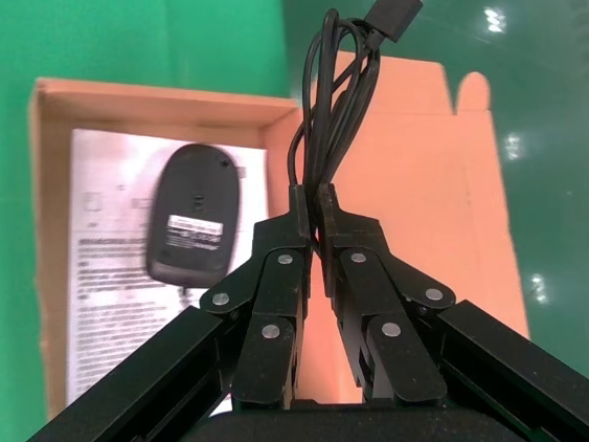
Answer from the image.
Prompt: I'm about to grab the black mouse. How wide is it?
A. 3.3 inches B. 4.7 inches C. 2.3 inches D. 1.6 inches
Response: C

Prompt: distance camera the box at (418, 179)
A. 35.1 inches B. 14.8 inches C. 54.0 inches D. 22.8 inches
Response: B

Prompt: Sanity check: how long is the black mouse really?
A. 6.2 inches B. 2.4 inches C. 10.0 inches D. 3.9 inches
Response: D

